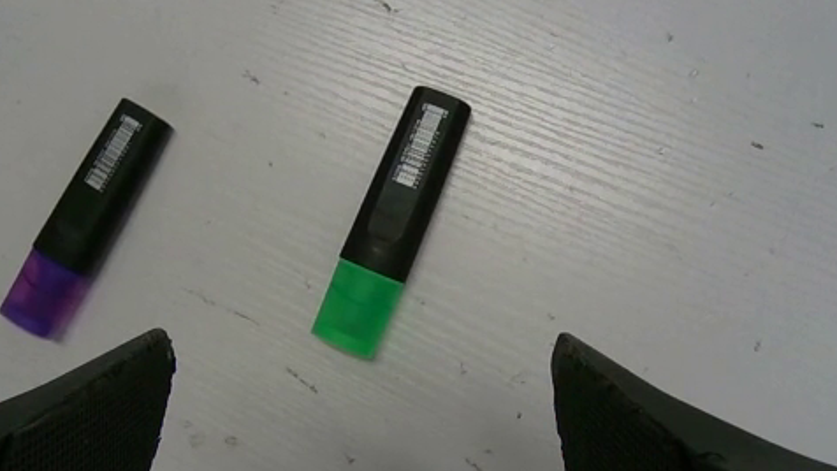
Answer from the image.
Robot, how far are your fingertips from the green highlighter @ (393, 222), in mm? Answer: My estimate: 116 mm.
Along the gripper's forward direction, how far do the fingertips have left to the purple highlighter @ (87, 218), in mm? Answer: The purple highlighter @ (87, 218) is 111 mm ahead.
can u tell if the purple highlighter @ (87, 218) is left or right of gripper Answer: The answer is left.
